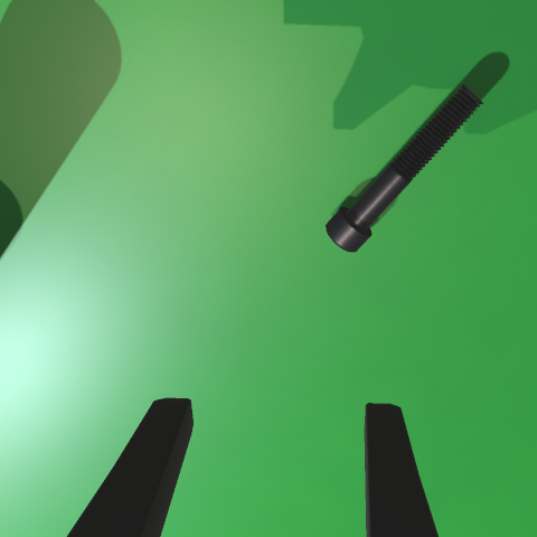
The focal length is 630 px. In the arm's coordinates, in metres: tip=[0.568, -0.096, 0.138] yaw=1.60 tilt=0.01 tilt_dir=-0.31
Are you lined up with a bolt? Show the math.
Bolt: pixel (399, 172)
Spot straight below the gripper: (312, 198)
Error right in the image ≈ 0.025 m
Error up in the image ≈ 0.012 m
Image right, in the arm's axes = (cos(yaw), sin(yaw)) = (cos(1.60), sin(1.60)) = (-0.029, 1.000)
Image up, in the arm's axes = (-sin(yaw), cos(yaw)) = (-1.000, -0.029)
Move = error right × image right + error up × image up = 0.025 × (-0.029, 1.000) + 0.012 × (-1.000, -0.029) = (-0.013, 0.025) m
Target = tip + move = (0.568, -0.096) + (-0.013, 0.025) = (0.555, -0.071) m
Length of the move = √((-0.013)² + 0.025²) = 0.028 m
Lined up (within 0.02 m)? 0.028 ≥ 0.02, so no
